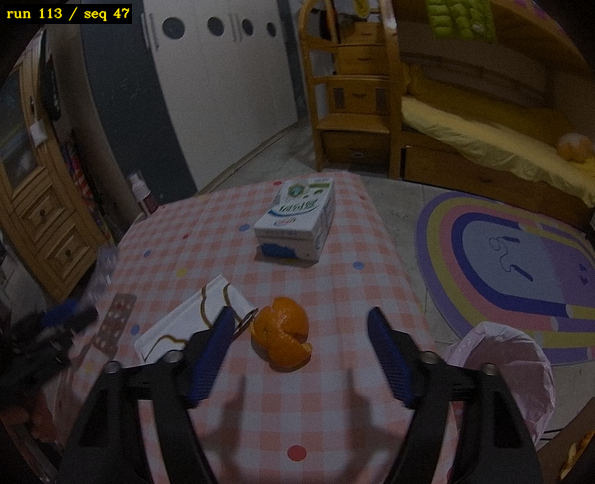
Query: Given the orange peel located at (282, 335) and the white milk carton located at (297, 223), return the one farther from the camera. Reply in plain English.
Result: The white milk carton, by depth.
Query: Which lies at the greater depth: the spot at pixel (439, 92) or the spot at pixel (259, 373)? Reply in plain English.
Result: The spot at pixel (439, 92) is more distant.
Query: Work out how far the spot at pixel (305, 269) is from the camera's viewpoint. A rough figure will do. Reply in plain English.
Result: About 23 cm from the camera.
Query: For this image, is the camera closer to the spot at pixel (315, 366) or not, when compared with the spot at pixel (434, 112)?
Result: Yes.
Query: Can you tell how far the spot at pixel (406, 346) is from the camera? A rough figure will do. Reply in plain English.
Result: Estimated at 8 cm.
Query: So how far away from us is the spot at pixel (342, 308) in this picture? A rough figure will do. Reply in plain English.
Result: Its depth is about 19 cm.
